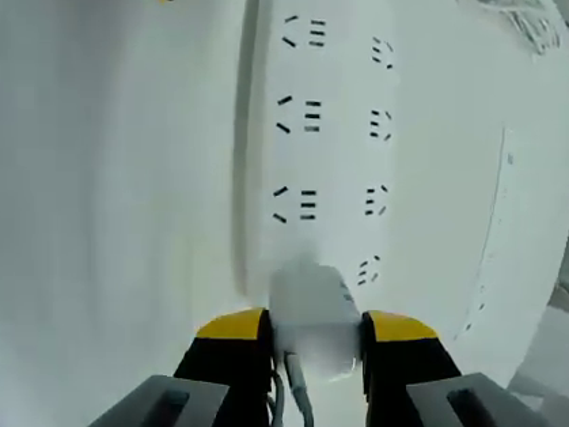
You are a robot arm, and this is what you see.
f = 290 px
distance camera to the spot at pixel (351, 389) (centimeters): 25.1
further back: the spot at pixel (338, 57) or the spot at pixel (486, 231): spot at pixel (486, 231)
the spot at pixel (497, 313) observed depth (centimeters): 36.0
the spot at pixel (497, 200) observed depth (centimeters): 27.5
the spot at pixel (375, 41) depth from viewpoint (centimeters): 14.4
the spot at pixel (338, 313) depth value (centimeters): 10.5
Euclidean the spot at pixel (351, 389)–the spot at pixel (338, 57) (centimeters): 29.4
